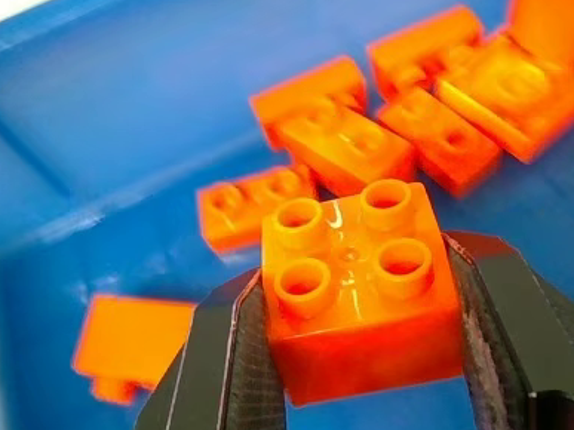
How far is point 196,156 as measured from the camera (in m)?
0.194

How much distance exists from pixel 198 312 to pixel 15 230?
0.436 ft

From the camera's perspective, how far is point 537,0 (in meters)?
0.143

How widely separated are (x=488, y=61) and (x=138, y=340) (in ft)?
0.395

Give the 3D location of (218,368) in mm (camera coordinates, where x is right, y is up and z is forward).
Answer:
(-8, -18, 70)

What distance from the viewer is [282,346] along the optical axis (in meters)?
0.087

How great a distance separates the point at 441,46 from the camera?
0.565 feet

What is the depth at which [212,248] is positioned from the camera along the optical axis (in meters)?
0.167

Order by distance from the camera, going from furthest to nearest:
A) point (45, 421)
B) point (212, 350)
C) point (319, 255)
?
point (45, 421)
point (319, 255)
point (212, 350)

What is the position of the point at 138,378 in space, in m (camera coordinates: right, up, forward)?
(-0.036, -0.040, 0.143)

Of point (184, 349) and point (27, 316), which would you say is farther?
point (27, 316)

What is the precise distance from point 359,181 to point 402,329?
74 mm

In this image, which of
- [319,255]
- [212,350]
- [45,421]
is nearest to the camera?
[212,350]

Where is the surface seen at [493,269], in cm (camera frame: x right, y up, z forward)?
(2.7, -0.7, 7.7)

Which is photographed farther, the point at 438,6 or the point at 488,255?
the point at 438,6

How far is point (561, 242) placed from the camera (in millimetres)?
151

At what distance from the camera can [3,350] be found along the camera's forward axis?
17.7 cm

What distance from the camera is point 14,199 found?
0.185 metres

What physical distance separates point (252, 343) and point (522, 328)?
0.116ft

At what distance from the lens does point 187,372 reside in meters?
0.070

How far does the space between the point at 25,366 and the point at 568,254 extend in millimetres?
157

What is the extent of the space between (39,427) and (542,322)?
0.146m
